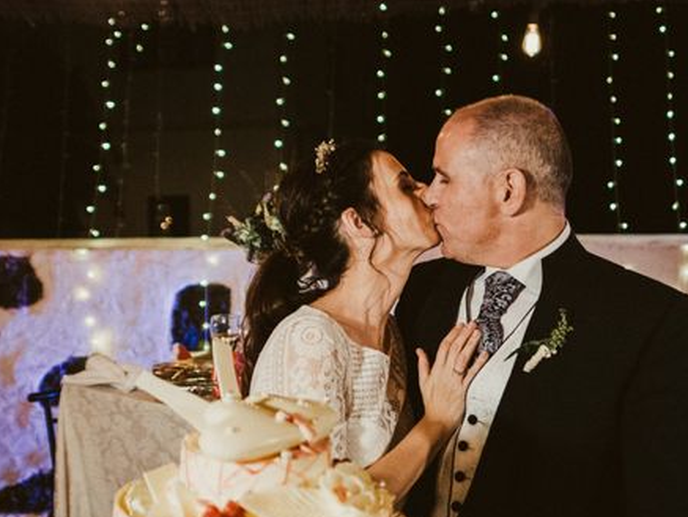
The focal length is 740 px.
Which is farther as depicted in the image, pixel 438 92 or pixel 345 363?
pixel 438 92

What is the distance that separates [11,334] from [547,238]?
4.46m

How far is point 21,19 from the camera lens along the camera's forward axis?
6.00 meters

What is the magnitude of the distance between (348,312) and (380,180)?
429 mm

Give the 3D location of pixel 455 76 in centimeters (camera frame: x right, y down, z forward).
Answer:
(86, -140, 581)

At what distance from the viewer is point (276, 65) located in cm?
592

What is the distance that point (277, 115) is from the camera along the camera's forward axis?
586 centimetres

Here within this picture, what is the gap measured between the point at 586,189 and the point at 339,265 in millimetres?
3845

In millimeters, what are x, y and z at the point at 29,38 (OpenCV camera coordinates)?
(-2508, -1743, 5985)

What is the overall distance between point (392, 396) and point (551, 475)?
1.61 ft

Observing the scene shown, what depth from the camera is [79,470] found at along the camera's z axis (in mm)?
3106

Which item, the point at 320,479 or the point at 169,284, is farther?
the point at 169,284

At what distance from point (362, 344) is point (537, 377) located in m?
0.52

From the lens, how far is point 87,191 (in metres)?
5.83

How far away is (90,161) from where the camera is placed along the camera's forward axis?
5.86 meters

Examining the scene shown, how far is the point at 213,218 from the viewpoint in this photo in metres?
5.76

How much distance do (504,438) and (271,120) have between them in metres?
4.36

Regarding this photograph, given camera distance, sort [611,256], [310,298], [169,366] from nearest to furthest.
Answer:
[310,298], [169,366], [611,256]

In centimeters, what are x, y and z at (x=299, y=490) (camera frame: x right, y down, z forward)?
(-8, 41, 127)

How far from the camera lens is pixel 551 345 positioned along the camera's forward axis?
6.35 ft

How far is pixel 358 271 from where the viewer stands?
7.64ft

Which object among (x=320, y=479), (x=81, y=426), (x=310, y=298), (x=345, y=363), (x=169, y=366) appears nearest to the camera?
(x=320, y=479)

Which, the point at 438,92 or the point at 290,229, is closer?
the point at 290,229
